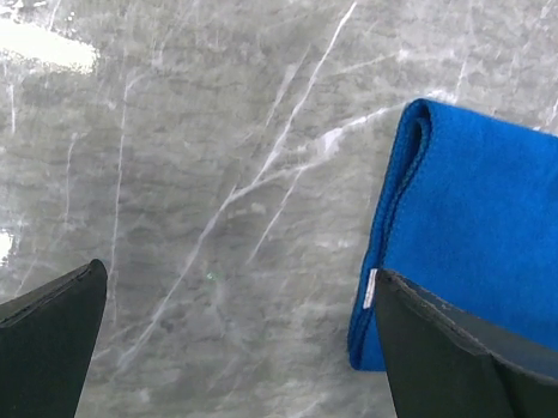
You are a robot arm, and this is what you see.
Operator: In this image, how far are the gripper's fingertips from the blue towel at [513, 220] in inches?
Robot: The blue towel is located 9.7 inches from the end effector's fingertips.
